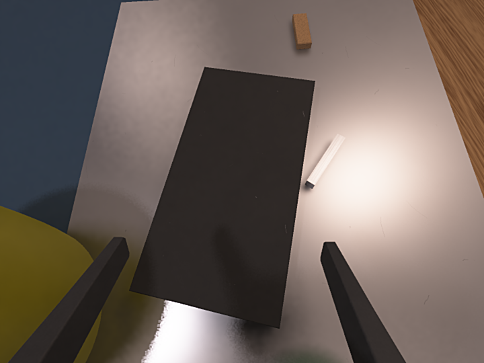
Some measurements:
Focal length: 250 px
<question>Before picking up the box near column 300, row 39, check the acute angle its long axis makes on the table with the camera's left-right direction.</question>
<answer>88°</answer>
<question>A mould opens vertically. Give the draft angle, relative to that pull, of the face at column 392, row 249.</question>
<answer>90°</answer>
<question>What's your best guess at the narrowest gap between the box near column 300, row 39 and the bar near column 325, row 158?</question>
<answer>13.4cm</answer>
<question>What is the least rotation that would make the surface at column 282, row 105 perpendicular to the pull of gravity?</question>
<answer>0°</answer>
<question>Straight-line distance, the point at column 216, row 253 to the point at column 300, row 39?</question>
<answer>28.0cm</answer>
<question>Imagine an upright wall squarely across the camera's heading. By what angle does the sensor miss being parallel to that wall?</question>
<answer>69°</answer>
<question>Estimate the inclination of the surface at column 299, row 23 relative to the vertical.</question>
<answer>90°</answer>
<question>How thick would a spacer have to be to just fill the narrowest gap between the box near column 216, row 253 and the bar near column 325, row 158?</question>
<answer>0.7cm</answer>
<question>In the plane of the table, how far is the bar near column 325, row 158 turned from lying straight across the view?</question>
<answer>55°</answer>
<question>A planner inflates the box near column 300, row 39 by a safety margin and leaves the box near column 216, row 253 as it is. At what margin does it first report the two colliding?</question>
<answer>6.5cm</answer>
